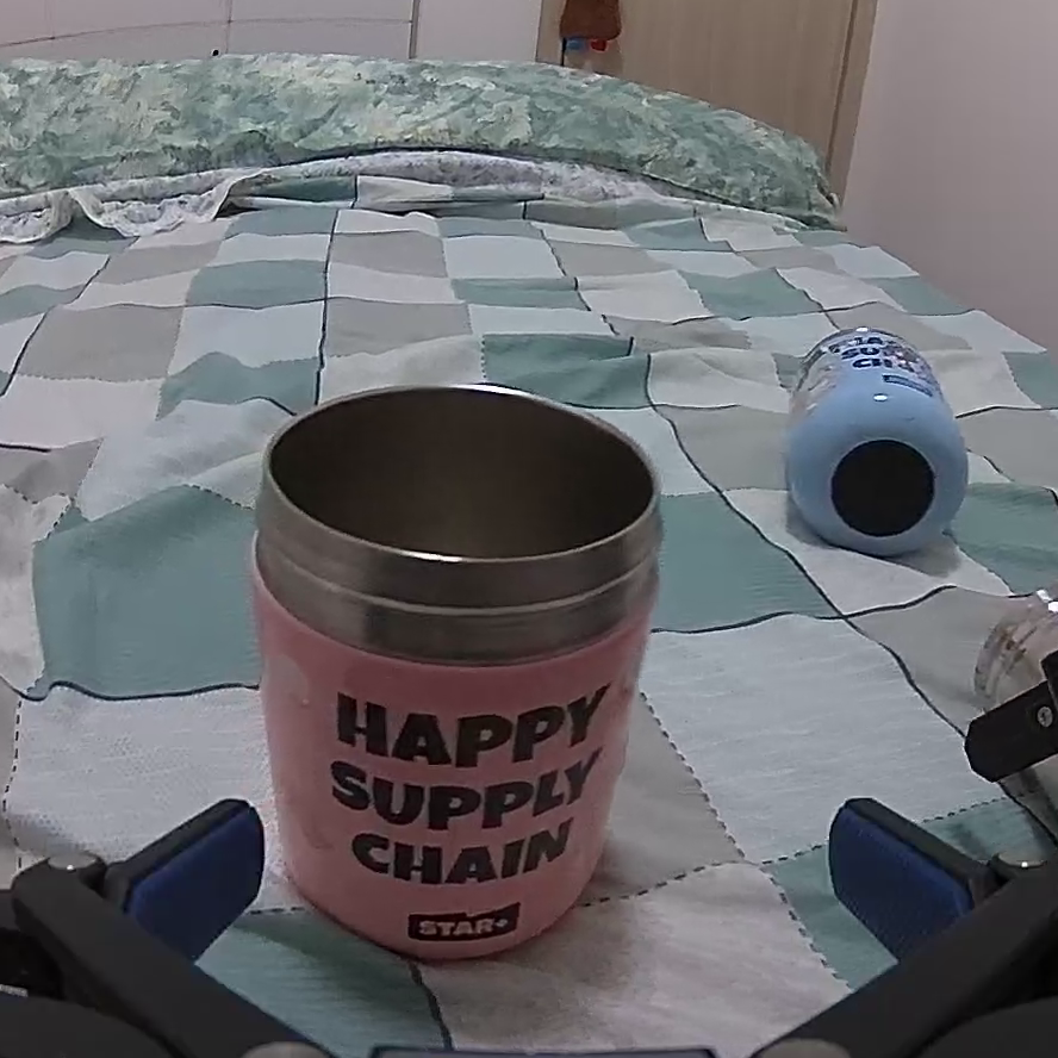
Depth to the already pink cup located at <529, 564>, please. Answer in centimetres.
14.2 centimetres.
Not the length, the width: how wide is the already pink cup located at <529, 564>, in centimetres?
7.0 centimetres.
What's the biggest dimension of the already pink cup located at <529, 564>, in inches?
5.1 inches.
